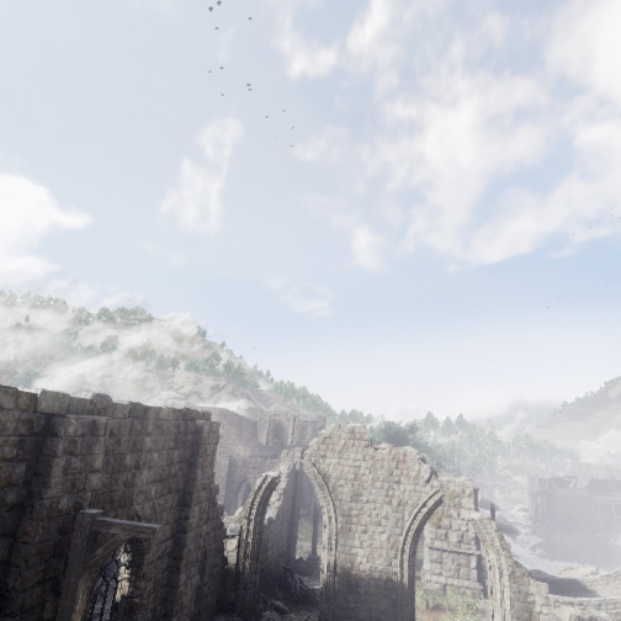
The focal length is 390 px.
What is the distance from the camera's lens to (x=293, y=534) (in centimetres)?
2367

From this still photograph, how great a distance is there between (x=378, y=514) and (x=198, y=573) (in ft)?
21.8

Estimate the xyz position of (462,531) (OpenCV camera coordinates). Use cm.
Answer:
(890, 1312, 2240)

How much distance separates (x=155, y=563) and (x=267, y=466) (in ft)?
91.2

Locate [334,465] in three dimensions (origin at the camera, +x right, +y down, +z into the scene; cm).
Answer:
(96, 630, 1541)

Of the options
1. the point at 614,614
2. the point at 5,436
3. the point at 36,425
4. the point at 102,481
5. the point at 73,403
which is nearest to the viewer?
the point at 5,436

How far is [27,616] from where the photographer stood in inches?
254

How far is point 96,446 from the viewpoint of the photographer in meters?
8.01

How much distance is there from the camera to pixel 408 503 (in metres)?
14.4

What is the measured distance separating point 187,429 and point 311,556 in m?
15.1

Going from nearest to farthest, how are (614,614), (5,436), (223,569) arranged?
(5,436) → (223,569) → (614,614)

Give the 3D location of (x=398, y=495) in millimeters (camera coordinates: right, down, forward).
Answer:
(3328, 7130, 14544)

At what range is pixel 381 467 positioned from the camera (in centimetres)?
1501

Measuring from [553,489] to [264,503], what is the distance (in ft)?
277

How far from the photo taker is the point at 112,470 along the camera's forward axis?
29.2ft

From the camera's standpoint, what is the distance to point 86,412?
809 centimetres

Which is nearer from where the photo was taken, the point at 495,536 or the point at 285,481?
the point at 495,536

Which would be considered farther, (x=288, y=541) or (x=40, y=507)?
(x=288, y=541)

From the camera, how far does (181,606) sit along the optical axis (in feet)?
36.4

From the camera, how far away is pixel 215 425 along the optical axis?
43.5 feet

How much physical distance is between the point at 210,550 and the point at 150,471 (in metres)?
5.37

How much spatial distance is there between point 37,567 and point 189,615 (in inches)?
273

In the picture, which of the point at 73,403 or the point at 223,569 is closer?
the point at 73,403
